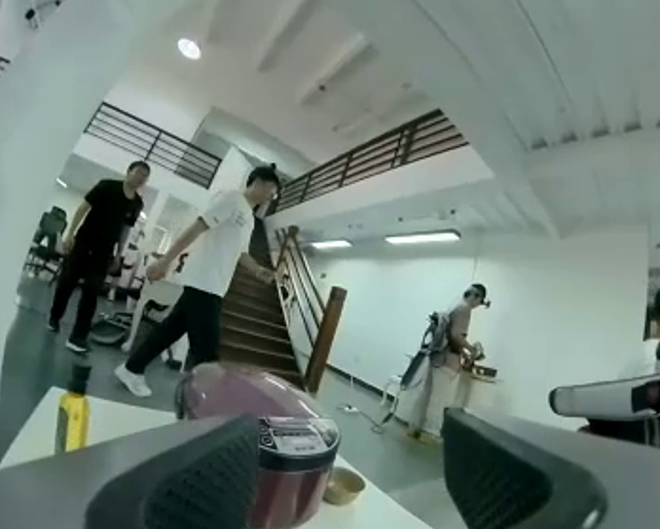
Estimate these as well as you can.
### Camera distance of the rice cooker @ (275, 459)?
Roughly 34 centimetres.

### Camera distance of the surface at (236, 382)?
Roughly 49 centimetres.

### Camera distance of the surface at (325, 165)?
Roughly 546 centimetres.

### Camera distance of the surface at (558, 226)?
Roughly 255 centimetres.

### Camera distance of the surface at (304, 171)?
Roughly 831 centimetres.

